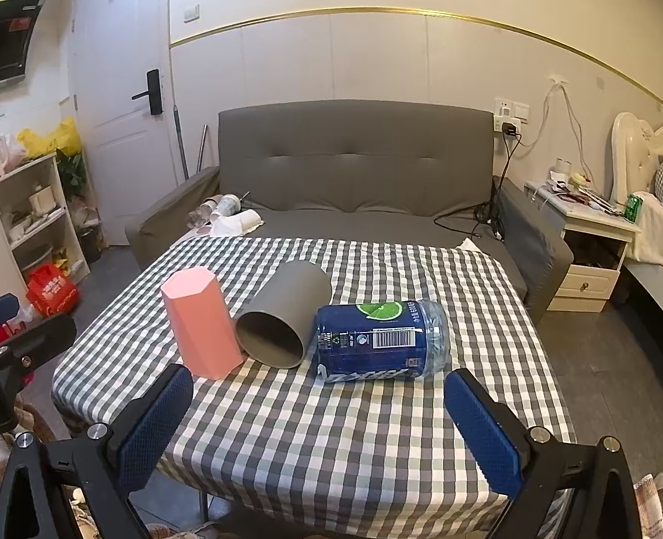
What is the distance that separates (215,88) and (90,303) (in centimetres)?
126.2

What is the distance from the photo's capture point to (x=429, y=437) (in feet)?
0.69

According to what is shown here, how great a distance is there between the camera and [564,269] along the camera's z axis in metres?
0.66

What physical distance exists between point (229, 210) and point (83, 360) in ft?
3.06

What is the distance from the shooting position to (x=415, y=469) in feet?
0.62

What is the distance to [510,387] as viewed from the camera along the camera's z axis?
244mm

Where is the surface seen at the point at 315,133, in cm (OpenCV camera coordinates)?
(-6.1, -54.6, 112.6)

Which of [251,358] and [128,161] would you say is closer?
[251,358]

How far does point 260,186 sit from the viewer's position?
1.23 meters

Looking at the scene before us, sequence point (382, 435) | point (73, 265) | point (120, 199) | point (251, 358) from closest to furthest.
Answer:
1. point (382, 435)
2. point (251, 358)
3. point (73, 265)
4. point (120, 199)

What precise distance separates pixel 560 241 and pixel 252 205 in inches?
46.00

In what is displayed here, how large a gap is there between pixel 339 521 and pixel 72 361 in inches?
14.06

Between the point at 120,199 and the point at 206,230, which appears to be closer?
the point at 206,230

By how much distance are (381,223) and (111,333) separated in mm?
937

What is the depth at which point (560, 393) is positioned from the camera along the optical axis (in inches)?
8.86

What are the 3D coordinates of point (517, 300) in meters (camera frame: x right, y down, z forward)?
(0.255, 0.040, 0.358)

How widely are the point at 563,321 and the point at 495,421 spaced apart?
1383 mm

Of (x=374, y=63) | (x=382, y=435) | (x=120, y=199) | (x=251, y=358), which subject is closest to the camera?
(x=382, y=435)

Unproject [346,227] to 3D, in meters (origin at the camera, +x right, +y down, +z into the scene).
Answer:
(0.054, -0.147, 1.061)

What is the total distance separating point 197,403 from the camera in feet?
0.79

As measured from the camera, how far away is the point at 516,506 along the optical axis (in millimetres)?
40

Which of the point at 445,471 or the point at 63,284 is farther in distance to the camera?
the point at 63,284

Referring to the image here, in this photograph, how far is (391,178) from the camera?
1.13 meters
